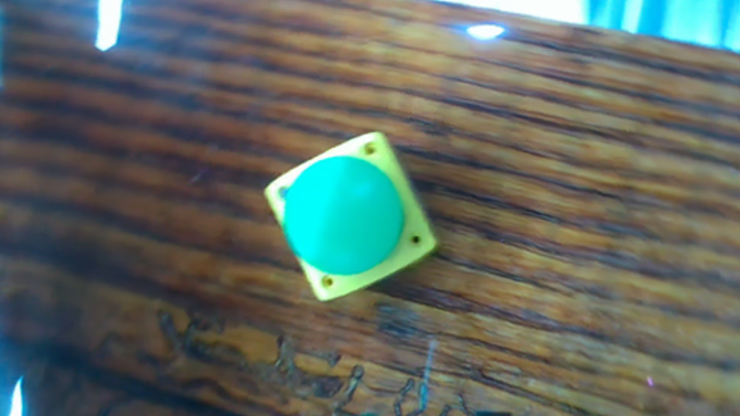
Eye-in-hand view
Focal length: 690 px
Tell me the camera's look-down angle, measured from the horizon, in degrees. 80
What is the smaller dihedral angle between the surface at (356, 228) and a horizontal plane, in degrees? 9
